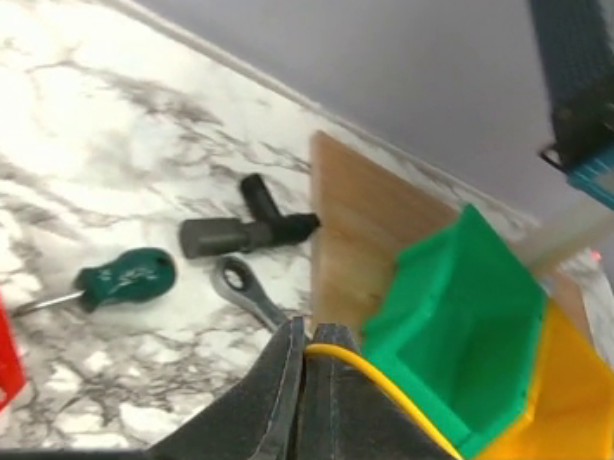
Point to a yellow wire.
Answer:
[384, 389]

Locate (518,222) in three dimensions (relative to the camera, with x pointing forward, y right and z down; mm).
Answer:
(867, 275, -10)

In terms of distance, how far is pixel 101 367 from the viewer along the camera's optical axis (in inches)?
15.89

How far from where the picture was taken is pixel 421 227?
2.222 feet

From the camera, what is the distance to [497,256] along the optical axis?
591 millimetres

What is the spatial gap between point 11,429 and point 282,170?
32.2 cm

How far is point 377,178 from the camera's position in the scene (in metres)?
0.672

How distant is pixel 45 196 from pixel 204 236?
0.340 feet

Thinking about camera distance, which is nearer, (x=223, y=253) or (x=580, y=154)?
(x=580, y=154)

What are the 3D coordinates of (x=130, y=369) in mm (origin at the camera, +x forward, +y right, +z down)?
(415, -107, 85)

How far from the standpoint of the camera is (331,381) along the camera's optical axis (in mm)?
104

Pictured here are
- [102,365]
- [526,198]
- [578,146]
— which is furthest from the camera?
[526,198]

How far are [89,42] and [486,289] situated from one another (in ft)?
1.291

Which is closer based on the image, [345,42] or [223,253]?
[223,253]

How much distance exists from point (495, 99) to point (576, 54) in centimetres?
36.5

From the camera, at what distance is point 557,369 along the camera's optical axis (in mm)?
636

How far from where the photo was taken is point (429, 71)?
67.4 centimetres

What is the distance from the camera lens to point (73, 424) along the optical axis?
37.6 cm
